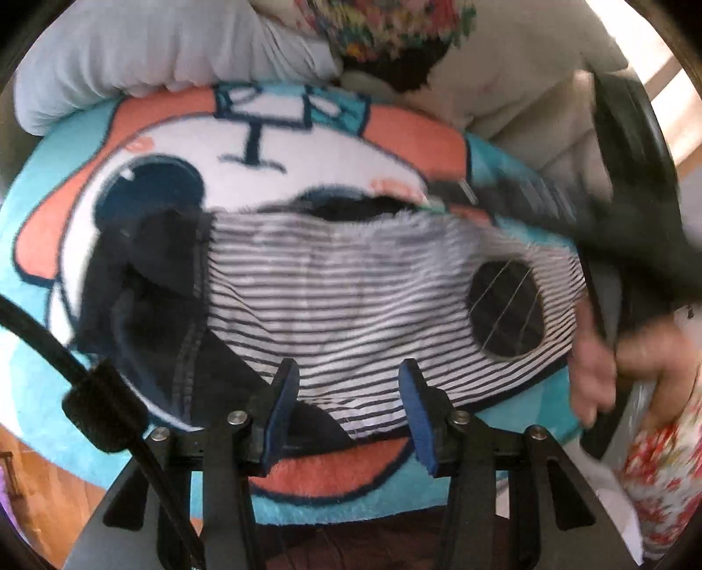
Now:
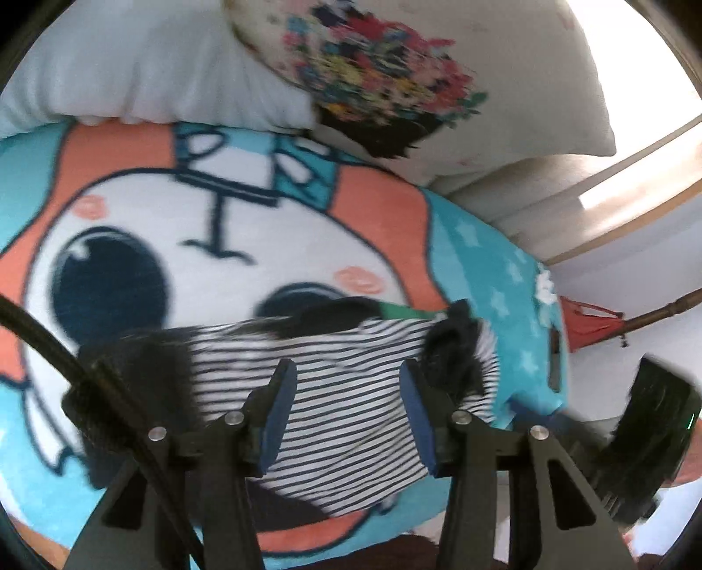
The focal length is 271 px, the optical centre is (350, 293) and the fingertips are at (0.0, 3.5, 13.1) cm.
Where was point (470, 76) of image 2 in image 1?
out of view
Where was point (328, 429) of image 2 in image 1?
[355, 326]
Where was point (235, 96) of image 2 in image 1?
[265, 51]
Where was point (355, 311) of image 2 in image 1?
[387, 204]
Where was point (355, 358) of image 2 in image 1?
[389, 249]
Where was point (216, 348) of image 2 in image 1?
[235, 220]
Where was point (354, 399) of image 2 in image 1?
[387, 294]
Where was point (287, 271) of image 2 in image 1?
[320, 177]
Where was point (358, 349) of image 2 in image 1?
[392, 240]
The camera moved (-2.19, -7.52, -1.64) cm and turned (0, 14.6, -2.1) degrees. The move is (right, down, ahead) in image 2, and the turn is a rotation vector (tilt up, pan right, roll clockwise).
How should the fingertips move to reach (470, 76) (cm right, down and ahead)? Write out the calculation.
Same point in image 1: out of view, so can't triangulate
Depth: about 12.8 cm
Right of the camera: about 8.3 cm
Down from the camera: about -15.1 cm
From the fingertips = (right, down, depth) - fingertips = (8.3, -15.1, 12.8) - (0.0, 3.5, 13.1) = (8.3, -18.6, -0.3) cm
Would the fingertips close on that exact spot? no
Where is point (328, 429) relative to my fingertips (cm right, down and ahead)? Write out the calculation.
Same point in image 1: (355, 326)
Lens distortion: too large to triangulate
Depth: about 16.3 cm
Right of the camera: about -1.4 cm
Down from the camera: about 9.0 cm
From the fingertips = (right, down, depth) - fingertips = (-1.4, 9.0, 16.3) - (0.0, 3.5, 13.1) = (-1.4, 5.5, 3.2) cm
Would the fingertips close on that exact spot? no
